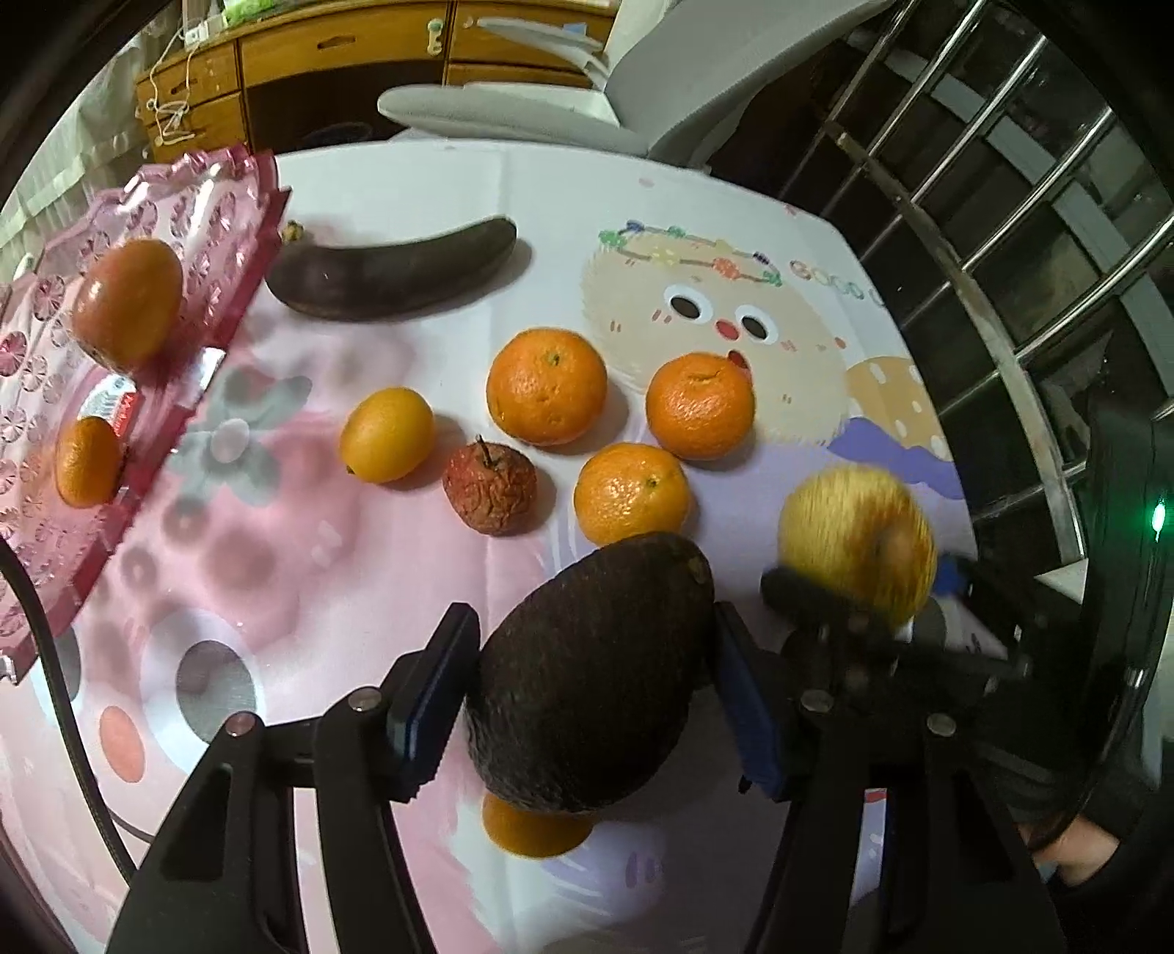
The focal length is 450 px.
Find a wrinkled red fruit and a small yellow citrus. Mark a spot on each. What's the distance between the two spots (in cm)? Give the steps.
Wrinkled red fruit: at (490, 486), depth ≈ 14.4 cm
Small yellow citrus: at (387, 435), depth ≈ 14.1 cm
Difference across the image ≈ 4.0 cm
Depth difference = 14.4 - 14.1 = 0.3 cm
Distance = √(difference across the image² + depth difference²) = √(4.0² + 0.3²) = 4.0 cm
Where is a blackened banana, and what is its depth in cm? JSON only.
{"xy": [393, 272], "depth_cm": 16.8}
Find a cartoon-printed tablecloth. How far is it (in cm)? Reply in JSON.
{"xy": [309, 558], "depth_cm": 14.4}
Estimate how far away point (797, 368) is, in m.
0.238
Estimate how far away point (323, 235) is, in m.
0.198
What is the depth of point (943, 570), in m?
0.152
